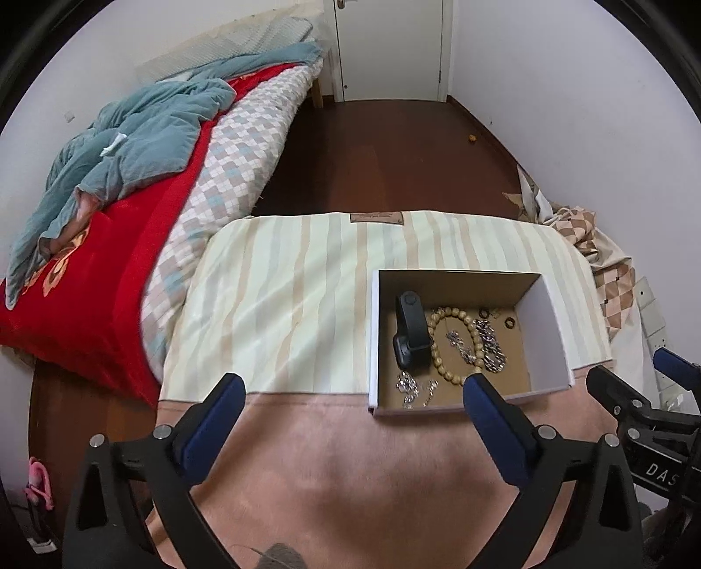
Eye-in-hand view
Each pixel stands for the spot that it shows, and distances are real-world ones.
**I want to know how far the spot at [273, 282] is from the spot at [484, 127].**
69.1 in

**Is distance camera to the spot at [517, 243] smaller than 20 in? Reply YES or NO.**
YES

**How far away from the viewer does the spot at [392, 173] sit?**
46.2 in

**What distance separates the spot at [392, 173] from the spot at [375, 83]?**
47.5 in

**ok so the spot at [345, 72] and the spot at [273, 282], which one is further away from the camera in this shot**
the spot at [345, 72]

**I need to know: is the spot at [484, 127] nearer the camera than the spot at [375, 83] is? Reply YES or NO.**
YES

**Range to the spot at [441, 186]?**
43.8 in

